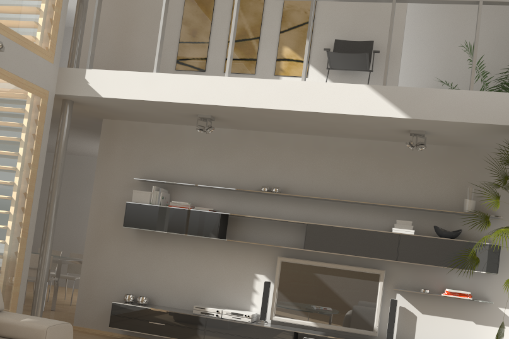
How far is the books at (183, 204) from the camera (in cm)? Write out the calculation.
Opposite edges: (169, 203), (194, 206)
True size ≈ 29.8 cm
Apparent size = sqrt((194 - 169)^2 + (206 - 203)^2) = 25 px
Focal length ≈ 560 px
Distance from the camera = focal length * true size / apparent size = 560 * 29.8 / 25 = 667.5 cm
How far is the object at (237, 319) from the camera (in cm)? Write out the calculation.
Opposite edges: (221, 318), (257, 319)
True size ≈ 41.0 cm
Apparent size = sqrt((257 - 221)^2 + (319 - 318)^2) = 36 px
Distance from the camera = focal length * true size / apparent size = 560 * 41.0 / 36 = 637.8 cm
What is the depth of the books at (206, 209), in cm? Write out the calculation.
Opposite edges: (194, 208), (216, 211)
True size ≈ 26.2 cm
Apparent size = sqrt((216 - 194)^2 + (211 - 208)^2) = 22 px
Distance from the camera = focal length * true size / apparent size = 560 * 26.2 / 22 = 666.9 cm
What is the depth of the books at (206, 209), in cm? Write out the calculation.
Opposite edges: (194, 208), (216, 210)
True size ≈ 26.3 cm
Apparent size = sqrt((216 - 194)^2 + (210 - 208)^2) = 22 px
Distance from the camera = focal length * true size / apparent size = 560 * 26.3 / 22 = 669.5 cm
